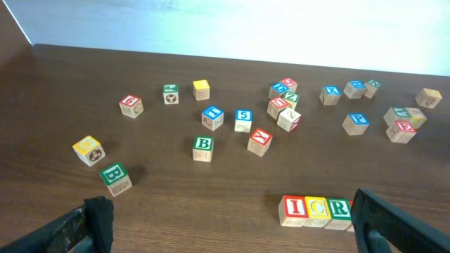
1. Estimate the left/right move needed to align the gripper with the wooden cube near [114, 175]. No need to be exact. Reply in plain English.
The arm's lateral step to align the jaws with the wooden cube near [114, 175] is 0.15 m to the left.
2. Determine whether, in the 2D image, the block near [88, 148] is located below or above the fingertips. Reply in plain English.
In the 2D image, the block near [88, 148] is above the fingertips.
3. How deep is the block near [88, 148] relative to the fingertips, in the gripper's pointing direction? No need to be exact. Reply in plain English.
Along where the gripper points, the separation between its tips and the block near [88, 148] is 0.23 m.
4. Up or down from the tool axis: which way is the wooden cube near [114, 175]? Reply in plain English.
To aim directly at the wooden cube near [114, 175], the end effector must shift, in its own frame, down.
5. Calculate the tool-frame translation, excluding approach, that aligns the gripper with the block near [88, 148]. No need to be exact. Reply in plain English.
The sideways and vertical offset from the gripper's axis to the block near [88, 148] is 0.21 m to the left and 0.11 m down.
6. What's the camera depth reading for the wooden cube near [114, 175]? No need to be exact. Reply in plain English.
The distance from the camera to the wooden cube near [114, 175] is 0.32 m.
